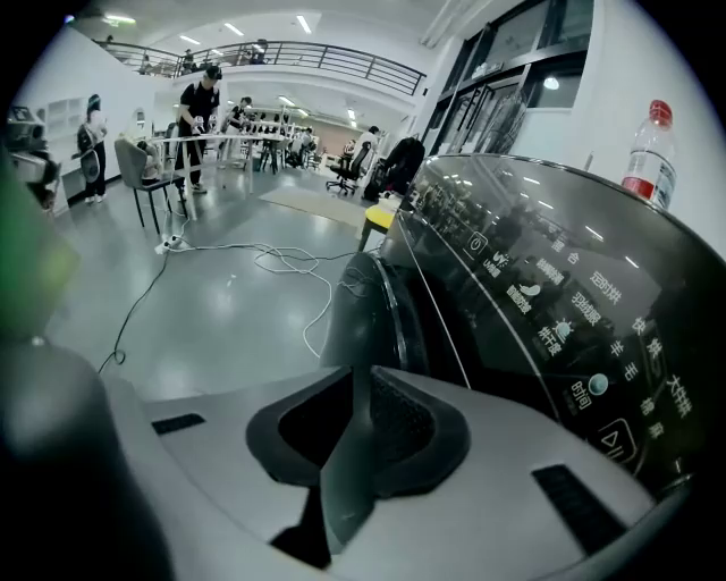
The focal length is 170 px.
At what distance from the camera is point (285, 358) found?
0.73 m

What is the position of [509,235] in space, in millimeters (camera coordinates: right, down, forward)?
(90, -33, 85)

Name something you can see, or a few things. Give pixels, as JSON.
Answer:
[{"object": "door", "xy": [370, 313]}, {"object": "control panel", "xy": [555, 305]}]

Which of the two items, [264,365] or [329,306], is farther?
[329,306]

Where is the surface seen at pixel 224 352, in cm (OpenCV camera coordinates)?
(-63.9, 29.1, 62.9)

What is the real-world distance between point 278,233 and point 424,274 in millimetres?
1622

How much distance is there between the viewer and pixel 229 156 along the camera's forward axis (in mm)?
1708

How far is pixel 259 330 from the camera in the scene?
2.543 ft

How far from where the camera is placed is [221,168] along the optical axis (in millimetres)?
2431

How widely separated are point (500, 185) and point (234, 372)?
0.93 m

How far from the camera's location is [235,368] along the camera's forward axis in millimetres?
605

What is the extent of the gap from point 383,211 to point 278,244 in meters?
0.92

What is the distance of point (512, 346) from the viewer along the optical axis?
0.07 m

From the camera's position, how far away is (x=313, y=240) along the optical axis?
1565mm

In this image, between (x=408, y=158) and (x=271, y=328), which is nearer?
(x=271, y=328)

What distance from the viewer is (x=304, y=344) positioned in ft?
2.68

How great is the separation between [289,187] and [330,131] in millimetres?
3342

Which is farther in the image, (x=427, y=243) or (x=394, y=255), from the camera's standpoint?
(x=394, y=255)
